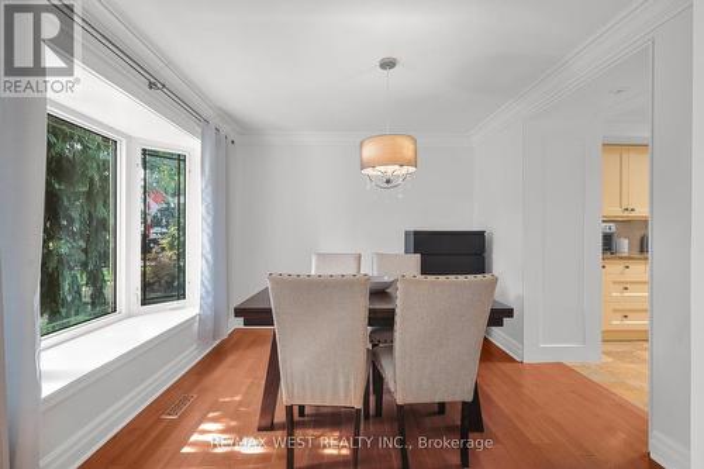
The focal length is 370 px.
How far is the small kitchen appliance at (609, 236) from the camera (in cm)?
447.3
